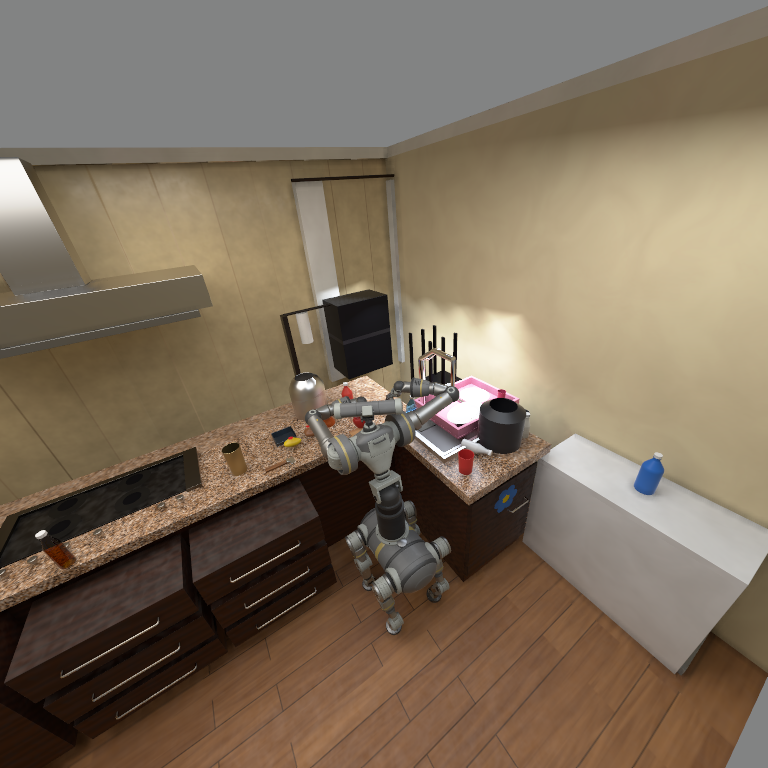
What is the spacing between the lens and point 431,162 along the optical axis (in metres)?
2.419

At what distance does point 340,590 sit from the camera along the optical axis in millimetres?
2160

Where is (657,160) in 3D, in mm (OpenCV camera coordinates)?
(1170, -956, 1362)

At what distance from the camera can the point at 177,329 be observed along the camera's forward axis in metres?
2.503

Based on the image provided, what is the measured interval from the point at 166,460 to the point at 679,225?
300.4cm

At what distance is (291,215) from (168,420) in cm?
201.5

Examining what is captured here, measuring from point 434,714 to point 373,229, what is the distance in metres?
3.471

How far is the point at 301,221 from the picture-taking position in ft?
8.547

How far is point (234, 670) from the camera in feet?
5.987

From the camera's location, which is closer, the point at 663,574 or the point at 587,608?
the point at 663,574

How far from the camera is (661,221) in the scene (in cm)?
141.4

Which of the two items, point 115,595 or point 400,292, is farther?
point 400,292

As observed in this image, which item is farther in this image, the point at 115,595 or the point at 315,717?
the point at 315,717

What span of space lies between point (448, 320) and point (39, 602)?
301.6 cm

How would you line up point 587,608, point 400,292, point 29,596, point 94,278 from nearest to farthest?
point 29,596 < point 587,608 < point 94,278 < point 400,292

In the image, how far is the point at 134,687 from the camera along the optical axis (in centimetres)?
156.4

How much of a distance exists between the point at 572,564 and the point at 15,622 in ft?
9.638

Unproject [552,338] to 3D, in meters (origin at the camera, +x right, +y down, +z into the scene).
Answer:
(1.079, -0.291, 2.039)

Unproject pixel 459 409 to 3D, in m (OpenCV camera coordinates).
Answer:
(0.536, 0.181, 2.258)

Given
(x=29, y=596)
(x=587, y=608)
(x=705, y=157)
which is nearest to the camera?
(x=705, y=157)

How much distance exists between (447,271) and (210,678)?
3.126 m

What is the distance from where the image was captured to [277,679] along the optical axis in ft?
5.816

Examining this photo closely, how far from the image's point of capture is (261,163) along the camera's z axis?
2.391 meters
